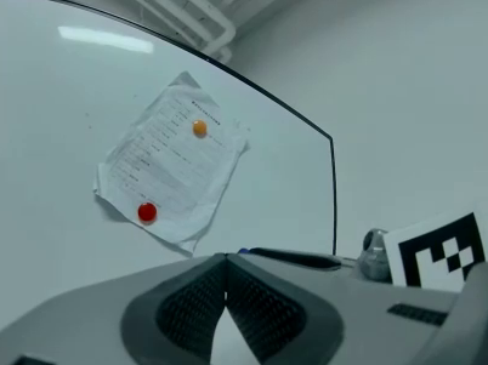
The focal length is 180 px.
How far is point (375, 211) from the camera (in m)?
0.628
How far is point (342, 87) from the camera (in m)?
0.903
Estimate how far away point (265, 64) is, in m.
1.491
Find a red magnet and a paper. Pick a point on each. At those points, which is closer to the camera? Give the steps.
Red magnet: at (146, 212), depth ≈ 27.3 cm
Paper: at (160, 163), depth ≈ 31.1 cm
Compare the depths: 27.3 < 31.1
Closer: red magnet
